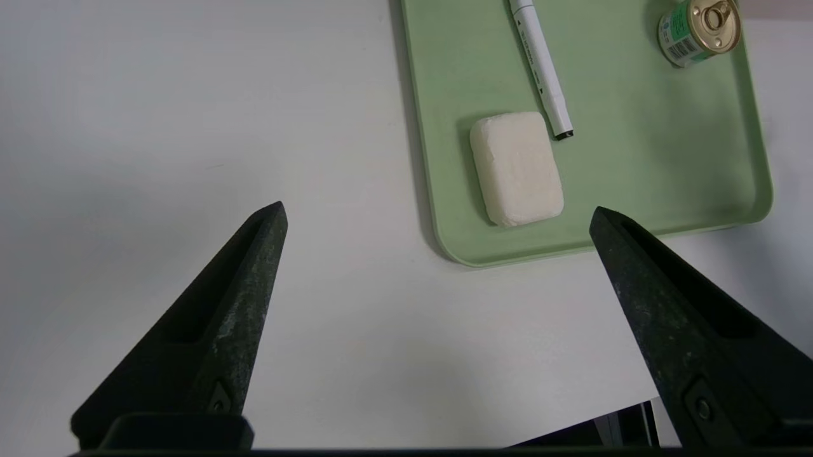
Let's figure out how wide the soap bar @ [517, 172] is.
Around 0.062 m
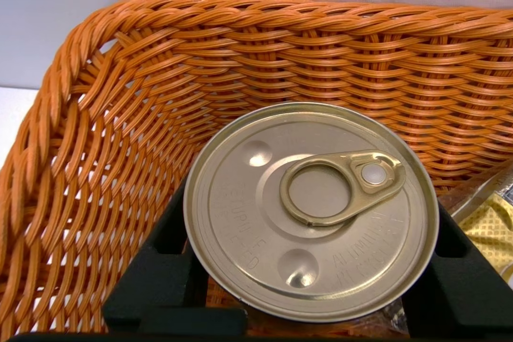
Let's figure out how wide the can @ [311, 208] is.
Around 0.066 m
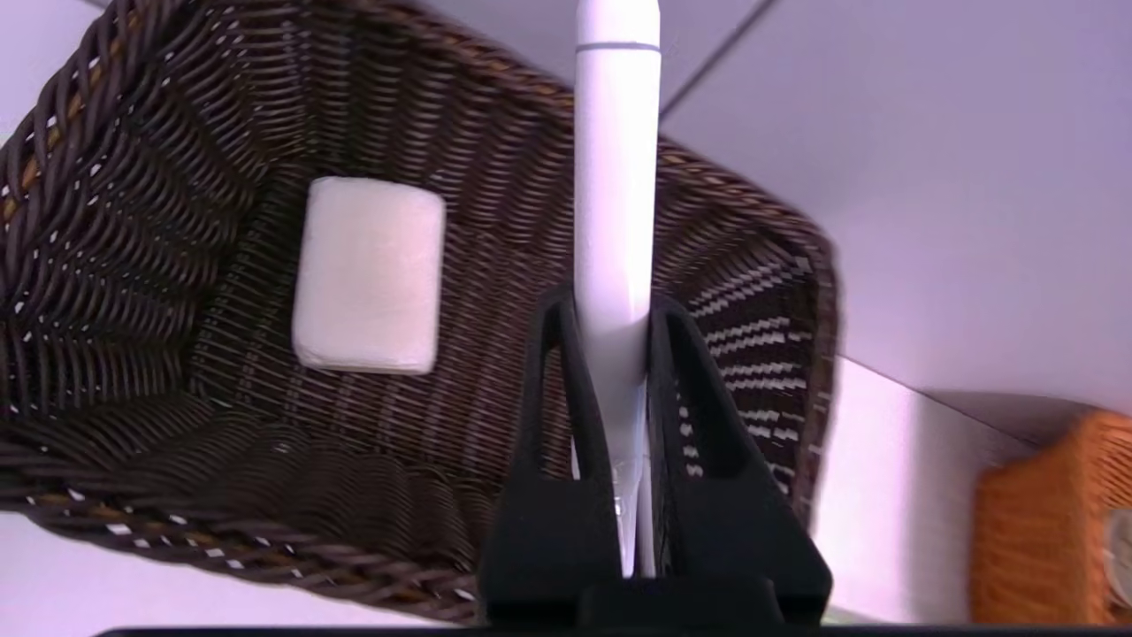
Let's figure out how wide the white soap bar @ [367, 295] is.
Around 0.065 m
